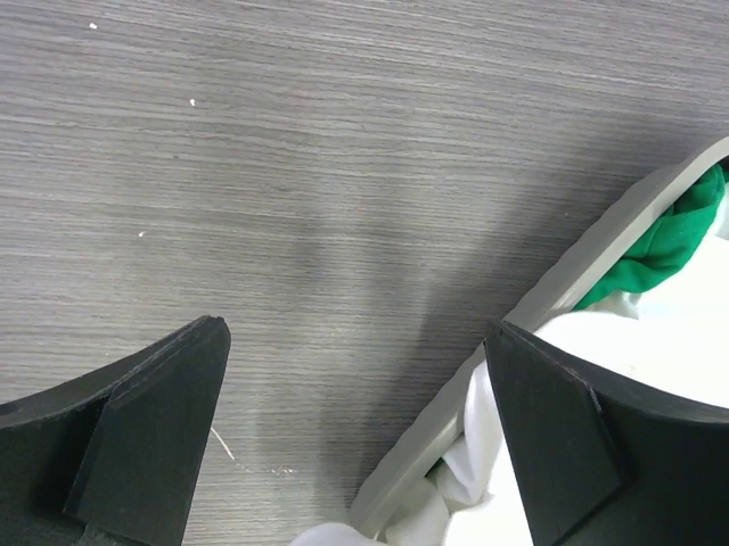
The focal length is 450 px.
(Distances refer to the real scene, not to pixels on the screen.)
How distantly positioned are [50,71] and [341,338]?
0.648 ft

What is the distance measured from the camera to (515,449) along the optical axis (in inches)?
4.84

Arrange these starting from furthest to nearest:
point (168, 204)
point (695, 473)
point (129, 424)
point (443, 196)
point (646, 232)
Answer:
1. point (443, 196)
2. point (168, 204)
3. point (646, 232)
4. point (129, 424)
5. point (695, 473)

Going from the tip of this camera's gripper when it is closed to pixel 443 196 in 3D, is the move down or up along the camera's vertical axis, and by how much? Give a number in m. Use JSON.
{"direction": "up", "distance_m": 0.063}

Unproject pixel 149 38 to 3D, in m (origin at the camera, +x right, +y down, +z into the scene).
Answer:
(-0.106, -0.117, 0.218)

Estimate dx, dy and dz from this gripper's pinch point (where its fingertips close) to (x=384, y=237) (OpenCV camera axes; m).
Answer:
(0.014, -0.040, 0.102)

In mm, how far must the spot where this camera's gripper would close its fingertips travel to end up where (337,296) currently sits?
104

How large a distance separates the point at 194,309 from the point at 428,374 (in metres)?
0.139

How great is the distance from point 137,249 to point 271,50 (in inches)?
4.89

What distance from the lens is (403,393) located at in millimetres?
267

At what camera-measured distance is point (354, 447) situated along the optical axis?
0.877 ft

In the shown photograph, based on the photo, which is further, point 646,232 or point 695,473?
point 646,232

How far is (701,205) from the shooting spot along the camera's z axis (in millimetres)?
204

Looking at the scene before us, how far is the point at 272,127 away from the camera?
0.233 m

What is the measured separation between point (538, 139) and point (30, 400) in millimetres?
260

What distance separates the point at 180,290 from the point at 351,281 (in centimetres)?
9.2

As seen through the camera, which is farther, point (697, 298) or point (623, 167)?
point (623, 167)

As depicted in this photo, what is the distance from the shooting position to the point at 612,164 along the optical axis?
10.51 inches

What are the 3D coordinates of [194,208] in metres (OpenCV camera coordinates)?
(-0.090, -0.035, 0.233)

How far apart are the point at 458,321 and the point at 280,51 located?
0.177 m

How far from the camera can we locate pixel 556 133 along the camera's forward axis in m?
0.259

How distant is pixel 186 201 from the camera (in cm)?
23.2

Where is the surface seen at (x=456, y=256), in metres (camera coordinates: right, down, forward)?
(0.053, -0.011, 0.260)

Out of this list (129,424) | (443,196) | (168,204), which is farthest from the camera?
(443,196)

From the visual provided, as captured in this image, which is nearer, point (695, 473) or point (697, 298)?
point (695, 473)

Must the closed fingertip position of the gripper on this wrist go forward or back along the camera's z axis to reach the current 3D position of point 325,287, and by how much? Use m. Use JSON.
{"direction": "forward", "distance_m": 0.101}

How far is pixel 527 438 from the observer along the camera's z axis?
0.375ft
